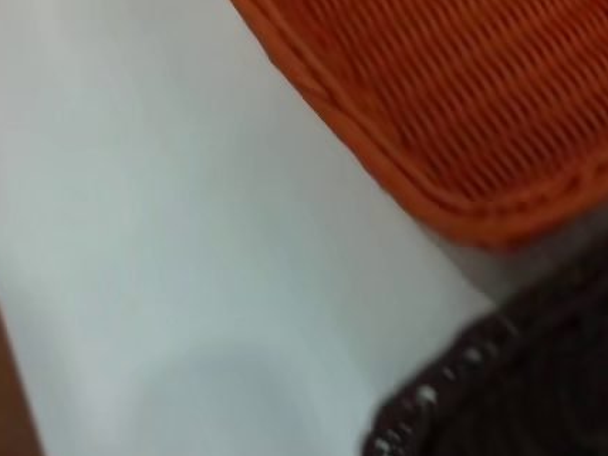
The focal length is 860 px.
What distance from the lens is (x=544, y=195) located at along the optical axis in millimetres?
295

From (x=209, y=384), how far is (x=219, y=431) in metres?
0.02

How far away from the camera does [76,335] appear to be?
39.2 centimetres

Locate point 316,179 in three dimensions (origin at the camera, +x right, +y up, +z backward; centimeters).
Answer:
(0.6, 2.3, -41.5)

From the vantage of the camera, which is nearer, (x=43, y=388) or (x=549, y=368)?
(x=549, y=368)

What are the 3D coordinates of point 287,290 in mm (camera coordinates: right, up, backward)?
(-7, -28, -389)

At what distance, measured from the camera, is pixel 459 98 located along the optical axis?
414 mm

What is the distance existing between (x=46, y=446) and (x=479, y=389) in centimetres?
19.9

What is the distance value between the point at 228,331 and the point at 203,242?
0.05 metres

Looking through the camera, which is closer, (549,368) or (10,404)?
(549,368)

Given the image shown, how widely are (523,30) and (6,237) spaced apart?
272 mm

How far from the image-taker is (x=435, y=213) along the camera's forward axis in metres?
0.30

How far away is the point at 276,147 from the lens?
16.83 inches

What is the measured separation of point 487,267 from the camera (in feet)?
1.25

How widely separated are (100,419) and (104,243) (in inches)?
3.44

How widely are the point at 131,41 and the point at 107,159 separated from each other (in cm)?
7.5

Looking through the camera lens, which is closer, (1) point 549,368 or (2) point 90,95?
(1) point 549,368

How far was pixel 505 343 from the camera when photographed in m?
0.27

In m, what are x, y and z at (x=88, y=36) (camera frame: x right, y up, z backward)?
(-0.118, 0.105, -0.478)

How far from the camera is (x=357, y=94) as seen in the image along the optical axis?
41.8cm

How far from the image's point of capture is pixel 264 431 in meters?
0.36
